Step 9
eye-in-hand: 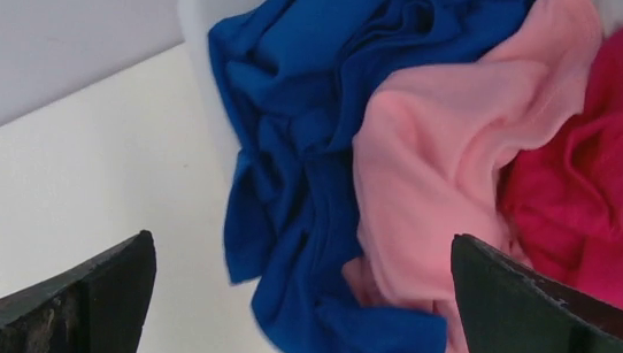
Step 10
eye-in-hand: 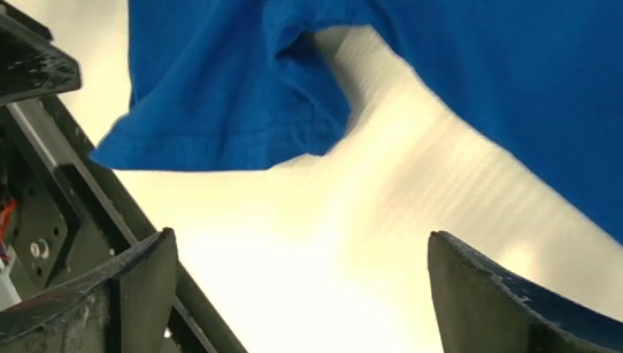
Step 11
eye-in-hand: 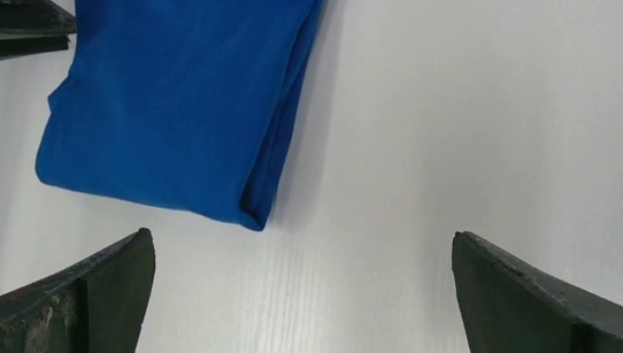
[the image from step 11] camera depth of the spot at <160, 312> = 37 centimetres.
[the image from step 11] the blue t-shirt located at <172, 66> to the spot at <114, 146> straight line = 8 centimetres.
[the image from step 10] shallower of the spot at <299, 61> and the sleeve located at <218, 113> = The spot at <299, 61>.
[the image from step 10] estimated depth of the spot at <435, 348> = 20 centimetres.
